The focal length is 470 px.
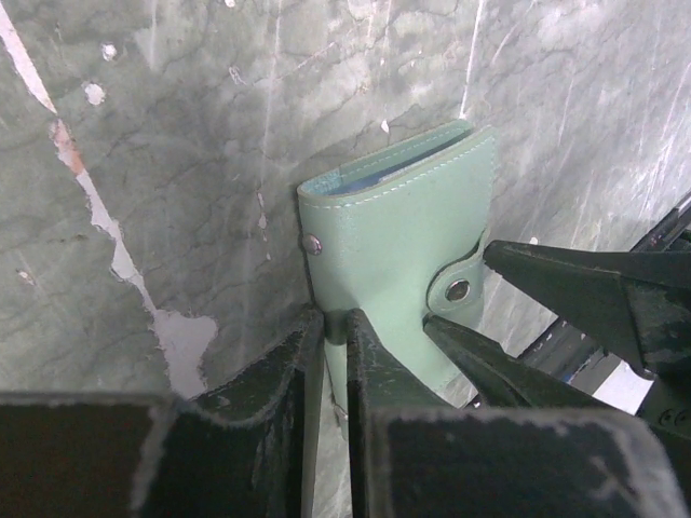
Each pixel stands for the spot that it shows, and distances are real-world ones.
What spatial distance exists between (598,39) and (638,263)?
127mm

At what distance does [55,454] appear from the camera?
32mm

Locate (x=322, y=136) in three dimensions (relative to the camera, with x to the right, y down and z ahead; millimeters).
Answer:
(-6, -35, 132)

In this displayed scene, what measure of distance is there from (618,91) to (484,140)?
0.453ft

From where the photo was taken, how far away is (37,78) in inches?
3.46

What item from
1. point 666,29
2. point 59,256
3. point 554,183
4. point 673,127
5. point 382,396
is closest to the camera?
point 382,396

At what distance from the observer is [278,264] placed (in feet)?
0.452

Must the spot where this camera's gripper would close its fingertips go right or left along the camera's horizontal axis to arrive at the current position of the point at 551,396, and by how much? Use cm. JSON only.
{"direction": "right", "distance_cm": 5.9}

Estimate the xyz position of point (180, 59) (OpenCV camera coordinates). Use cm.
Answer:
(-3.6, -4.4, 10.2)

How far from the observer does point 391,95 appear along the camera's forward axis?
0.143 m

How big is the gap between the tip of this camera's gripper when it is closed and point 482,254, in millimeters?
65

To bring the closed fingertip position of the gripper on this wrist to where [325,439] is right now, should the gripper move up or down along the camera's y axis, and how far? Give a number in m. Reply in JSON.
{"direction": "down", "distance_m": 0.052}

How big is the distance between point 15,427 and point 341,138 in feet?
0.382

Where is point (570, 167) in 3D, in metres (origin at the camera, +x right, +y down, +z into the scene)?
(0.115, -0.046, 0.234)

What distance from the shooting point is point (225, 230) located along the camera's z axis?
4.84 inches

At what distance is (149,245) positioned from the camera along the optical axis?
0.112 meters

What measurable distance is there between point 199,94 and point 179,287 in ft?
0.157

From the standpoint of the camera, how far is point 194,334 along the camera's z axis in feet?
0.420

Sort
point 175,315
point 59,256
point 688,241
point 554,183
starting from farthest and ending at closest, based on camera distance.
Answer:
point 688,241, point 554,183, point 175,315, point 59,256

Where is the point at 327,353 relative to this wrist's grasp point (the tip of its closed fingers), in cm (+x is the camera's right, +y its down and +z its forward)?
(-0.3, 1.3, 0.8)

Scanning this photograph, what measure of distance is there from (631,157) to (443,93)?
0.615 feet

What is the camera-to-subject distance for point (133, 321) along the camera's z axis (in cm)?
11.6

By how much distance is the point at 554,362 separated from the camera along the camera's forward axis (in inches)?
12.18

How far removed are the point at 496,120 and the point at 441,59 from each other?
0.042 m

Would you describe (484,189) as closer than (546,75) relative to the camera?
Yes

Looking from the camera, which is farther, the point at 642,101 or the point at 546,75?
the point at 642,101

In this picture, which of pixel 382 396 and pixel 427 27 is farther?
pixel 427 27
